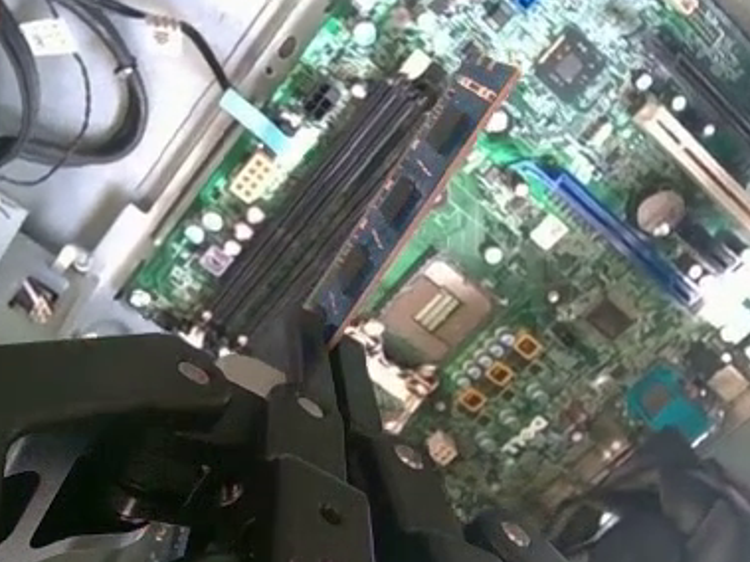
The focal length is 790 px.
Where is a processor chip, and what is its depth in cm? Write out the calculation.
Position in the image: (570, 66)
Opposite edges: (551, 46), (590, 85)
Apparent span = √((590 − 551)² + (85 − 46)²) = 55 px
Actual span ≈ 2.3 cm
Depth = focal length × actual span / apparent span = 790 × 2.3 / 55 = 33.0 cm
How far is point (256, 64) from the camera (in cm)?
32.2
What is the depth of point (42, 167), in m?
0.35
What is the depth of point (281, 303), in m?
0.36
